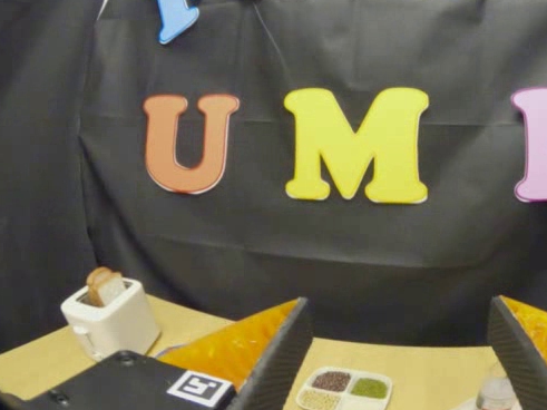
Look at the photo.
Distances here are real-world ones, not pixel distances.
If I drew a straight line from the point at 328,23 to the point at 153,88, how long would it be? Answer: About 53.1 centimeters
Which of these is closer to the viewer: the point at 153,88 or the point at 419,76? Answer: The point at 419,76
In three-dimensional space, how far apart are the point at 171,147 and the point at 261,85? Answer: About 31.7 centimeters
